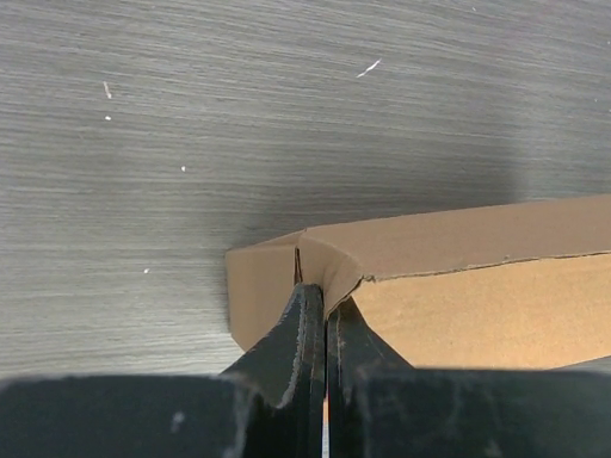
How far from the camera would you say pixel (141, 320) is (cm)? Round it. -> 32 cm
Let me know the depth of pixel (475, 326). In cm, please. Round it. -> 18 cm
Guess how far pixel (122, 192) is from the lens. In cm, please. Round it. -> 31 cm
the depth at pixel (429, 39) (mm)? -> 374 mm
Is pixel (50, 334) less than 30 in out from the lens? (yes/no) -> yes
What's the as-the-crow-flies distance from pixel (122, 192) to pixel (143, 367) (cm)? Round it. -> 12 cm
